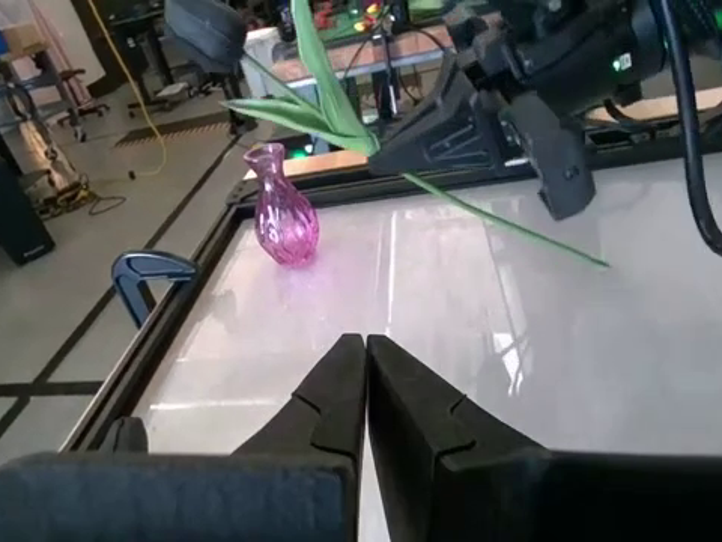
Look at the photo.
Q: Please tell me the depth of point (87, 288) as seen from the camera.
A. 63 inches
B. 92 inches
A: B
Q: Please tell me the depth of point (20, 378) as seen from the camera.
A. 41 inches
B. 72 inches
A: B
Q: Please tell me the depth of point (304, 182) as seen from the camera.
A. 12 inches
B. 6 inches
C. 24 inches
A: C
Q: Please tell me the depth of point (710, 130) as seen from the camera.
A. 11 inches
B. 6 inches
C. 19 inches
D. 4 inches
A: C
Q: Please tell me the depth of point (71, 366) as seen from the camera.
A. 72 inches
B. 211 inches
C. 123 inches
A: A
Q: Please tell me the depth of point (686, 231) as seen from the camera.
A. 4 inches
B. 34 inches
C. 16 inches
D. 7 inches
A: C
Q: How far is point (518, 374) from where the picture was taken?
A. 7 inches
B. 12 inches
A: B
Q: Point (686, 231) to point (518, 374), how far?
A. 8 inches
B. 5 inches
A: A
